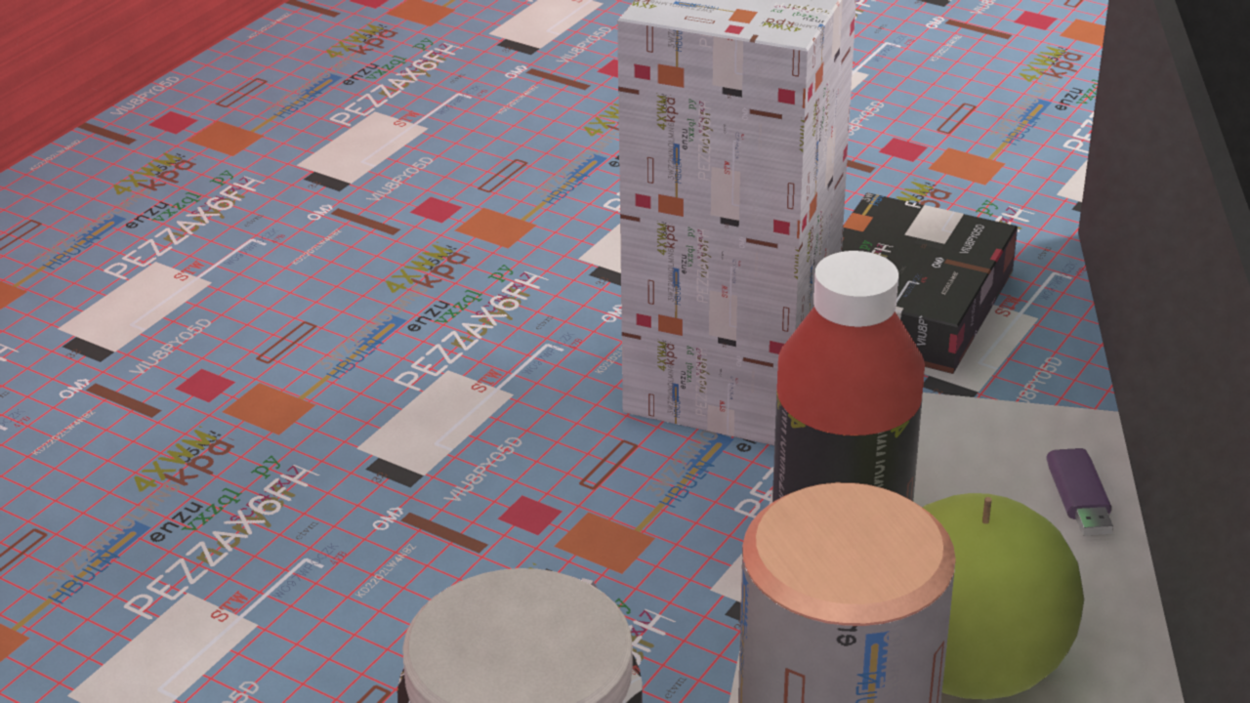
camera-to-box at <726, 197> distance: 0.84 m
the bottle at <849, 385>–the plug at <1081, 490> distance: 0.14 m
the spot at <70, 231> ↔ the box at <726, 197> distance: 0.38 m
sensor-to-bottle at <849, 385> distance: 0.77 m
3D distance between the spot at <538, 351> and the spot at <923, 239>: 0.19 m
the plug at <1081, 490> z distance from camera: 0.86 m
direct distance the spot at <803, 483>–the spot at <479, 651>: 0.19 m
